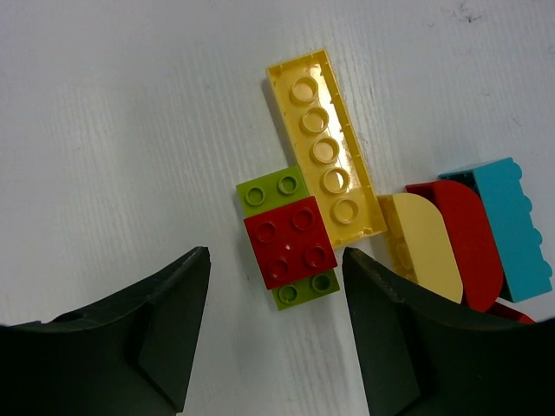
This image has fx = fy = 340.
Suppose the right side of the image were blacked out. Would the cyan brick at (511, 229) be hidden?
=> Yes
Moving the center of a region of interest from the cyan brick at (511, 229) over to the red square brick at (288, 242), is the horizontal move to the left or right?
=> Left
If a waterline drawn on the image rose steadily from its bottom edge, which of the legos or the red square brick at (288, 242) would it reach first?
=> The red square brick
Reading the photo row by row from the bottom, which of the red square brick at (288, 242) or the legos would you reach first?
=> The red square brick
